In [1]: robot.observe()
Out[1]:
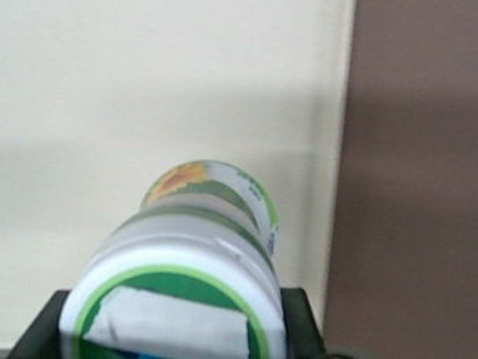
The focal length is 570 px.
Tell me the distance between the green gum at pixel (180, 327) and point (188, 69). I get 0.189 meters.
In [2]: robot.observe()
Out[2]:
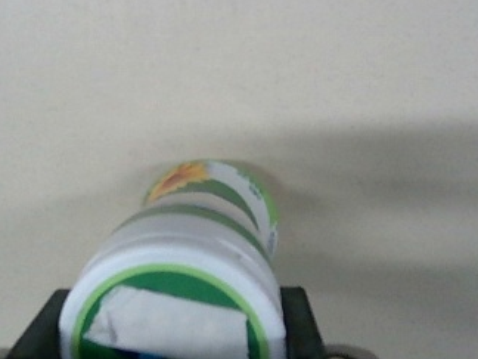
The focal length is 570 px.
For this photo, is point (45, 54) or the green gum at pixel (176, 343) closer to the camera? The green gum at pixel (176, 343) is closer.
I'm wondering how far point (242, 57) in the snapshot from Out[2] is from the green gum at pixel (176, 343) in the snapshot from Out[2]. About 0.119 meters.
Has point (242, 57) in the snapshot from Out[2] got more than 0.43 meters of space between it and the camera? no
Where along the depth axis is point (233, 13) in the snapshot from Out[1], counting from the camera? It's 0.287 meters away.
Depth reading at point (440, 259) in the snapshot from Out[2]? I'd say 0.229 meters.
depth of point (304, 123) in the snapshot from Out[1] The depth is 0.307 meters.
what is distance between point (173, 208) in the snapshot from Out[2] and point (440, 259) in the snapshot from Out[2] Close to 0.126 meters.
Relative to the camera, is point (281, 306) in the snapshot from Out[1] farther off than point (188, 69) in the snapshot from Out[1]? no
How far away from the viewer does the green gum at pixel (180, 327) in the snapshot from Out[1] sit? Roughly 0.131 meters from the viewpoint.
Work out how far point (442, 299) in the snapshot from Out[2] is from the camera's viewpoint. The depth is 0.233 meters.
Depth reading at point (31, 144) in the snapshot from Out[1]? Point (31, 144) in the snapshot from Out[1] sits about 0.307 meters away.
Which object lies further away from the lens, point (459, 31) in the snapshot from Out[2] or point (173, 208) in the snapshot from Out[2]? Point (459, 31) in the snapshot from Out[2], it's more distant.
